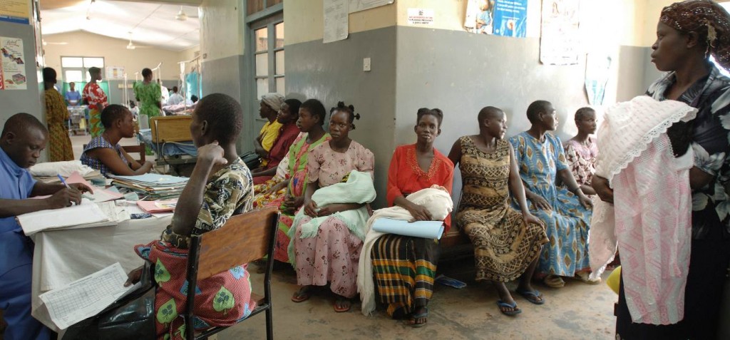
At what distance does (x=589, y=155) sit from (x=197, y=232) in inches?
140

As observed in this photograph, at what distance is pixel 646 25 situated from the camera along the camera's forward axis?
15.6 feet

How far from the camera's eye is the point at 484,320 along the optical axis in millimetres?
3035

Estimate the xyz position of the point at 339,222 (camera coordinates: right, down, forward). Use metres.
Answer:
(-0.18, 0.37, 3.26)

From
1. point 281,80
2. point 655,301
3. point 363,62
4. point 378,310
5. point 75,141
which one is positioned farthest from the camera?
point 75,141

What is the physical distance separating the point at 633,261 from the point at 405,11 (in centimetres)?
249

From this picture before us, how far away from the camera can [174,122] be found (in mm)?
7227

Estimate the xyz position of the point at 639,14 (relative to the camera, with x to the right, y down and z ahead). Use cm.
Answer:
(276, -156, 470)

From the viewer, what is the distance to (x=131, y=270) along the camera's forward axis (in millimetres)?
2254

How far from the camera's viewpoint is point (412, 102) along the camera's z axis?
142 inches

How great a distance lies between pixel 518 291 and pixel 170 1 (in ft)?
26.5

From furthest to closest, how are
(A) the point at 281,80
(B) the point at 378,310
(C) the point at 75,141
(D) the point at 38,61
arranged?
(C) the point at 75,141 > (A) the point at 281,80 > (D) the point at 38,61 > (B) the point at 378,310

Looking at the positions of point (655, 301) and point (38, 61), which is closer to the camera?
point (655, 301)

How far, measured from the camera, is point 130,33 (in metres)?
19.1

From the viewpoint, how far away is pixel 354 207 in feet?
11.4

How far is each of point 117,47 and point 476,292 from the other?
2350 cm

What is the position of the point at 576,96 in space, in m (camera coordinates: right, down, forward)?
(1.99, -0.69, 4.40)

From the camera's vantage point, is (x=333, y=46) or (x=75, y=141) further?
(x=75, y=141)

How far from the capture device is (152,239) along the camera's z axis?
2277 millimetres

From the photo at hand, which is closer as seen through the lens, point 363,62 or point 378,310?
point 378,310

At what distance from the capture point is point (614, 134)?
61.9 inches

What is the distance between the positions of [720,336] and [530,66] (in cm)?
296

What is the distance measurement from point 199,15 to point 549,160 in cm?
762
